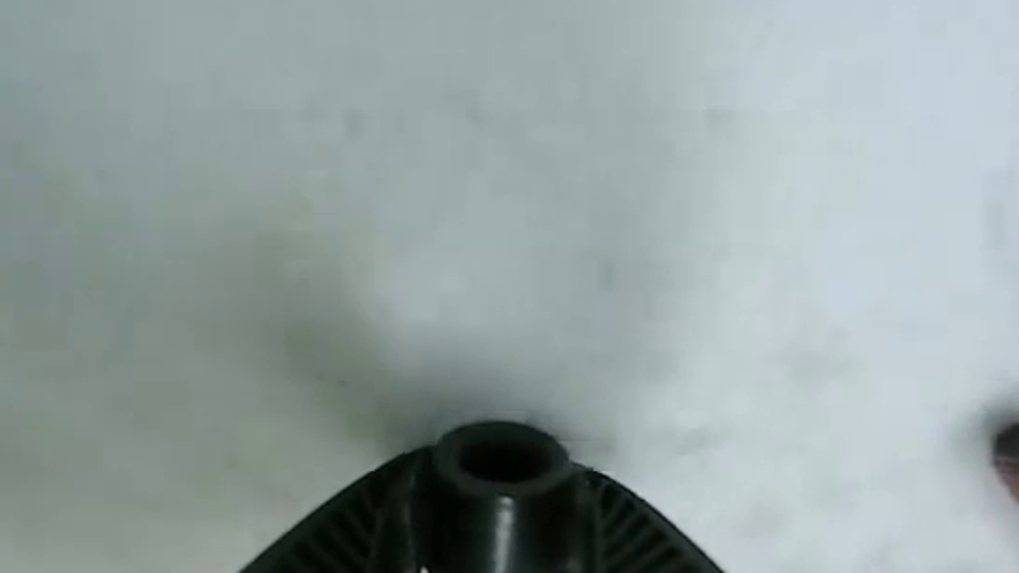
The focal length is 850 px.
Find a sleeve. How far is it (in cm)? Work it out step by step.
Pixel: (498, 558)
Opposite edges: (424, 551), (569, 564)
Span in the image = √((569 − 424)² + (564 − 551)²) = 146 px
Actual span ≈ 2.1 cm
Distance = focal length × actual span ÷ span in the image = 850 × 2.1 ÷ 146 = 12.2 cm
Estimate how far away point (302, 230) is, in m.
0.116
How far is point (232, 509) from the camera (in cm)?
13.7
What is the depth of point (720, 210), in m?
0.113
